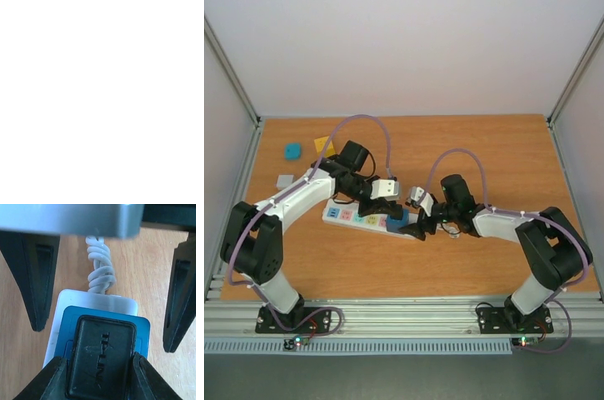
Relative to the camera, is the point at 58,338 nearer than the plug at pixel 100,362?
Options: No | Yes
No
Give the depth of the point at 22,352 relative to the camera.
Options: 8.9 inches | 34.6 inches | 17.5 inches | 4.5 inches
8.9 inches
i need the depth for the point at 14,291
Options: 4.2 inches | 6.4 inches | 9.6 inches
9.6 inches
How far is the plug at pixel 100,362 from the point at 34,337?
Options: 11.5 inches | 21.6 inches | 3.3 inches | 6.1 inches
6.1 inches
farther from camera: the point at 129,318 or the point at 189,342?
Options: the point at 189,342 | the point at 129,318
the point at 189,342
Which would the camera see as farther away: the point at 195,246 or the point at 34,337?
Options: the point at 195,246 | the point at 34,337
the point at 34,337
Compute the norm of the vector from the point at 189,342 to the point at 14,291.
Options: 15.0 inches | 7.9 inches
7.9 inches
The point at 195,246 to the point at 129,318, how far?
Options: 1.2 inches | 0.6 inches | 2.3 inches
2.3 inches
